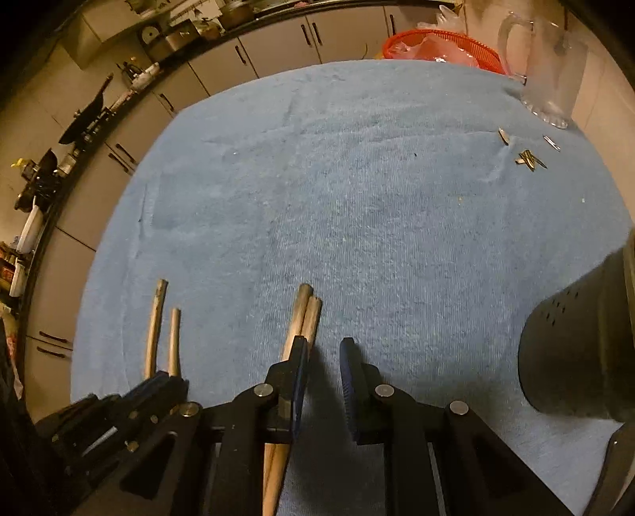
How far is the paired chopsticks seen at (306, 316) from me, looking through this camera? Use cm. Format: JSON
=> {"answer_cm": 13.3}
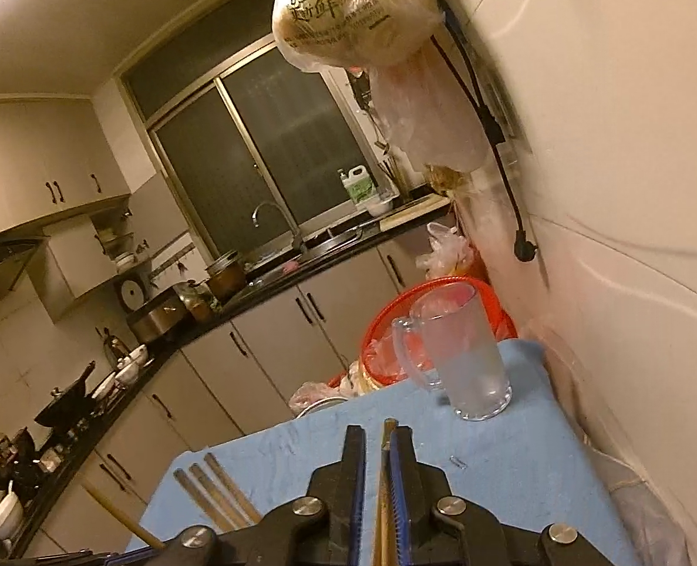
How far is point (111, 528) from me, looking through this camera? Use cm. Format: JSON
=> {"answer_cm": 81.7}
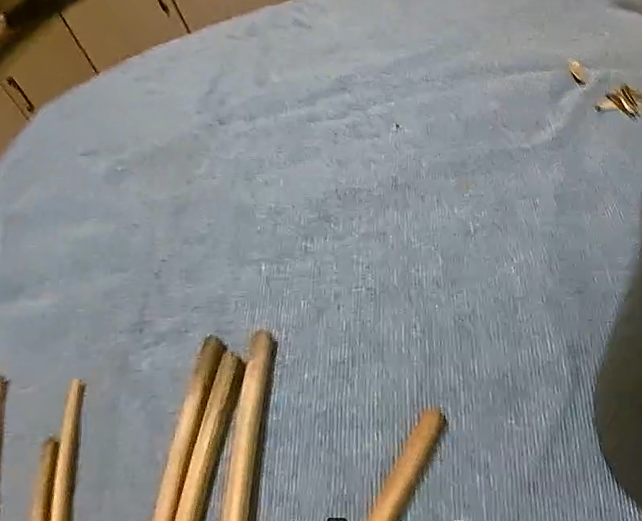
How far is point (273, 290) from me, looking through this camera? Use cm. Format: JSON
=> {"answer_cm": 18.3}
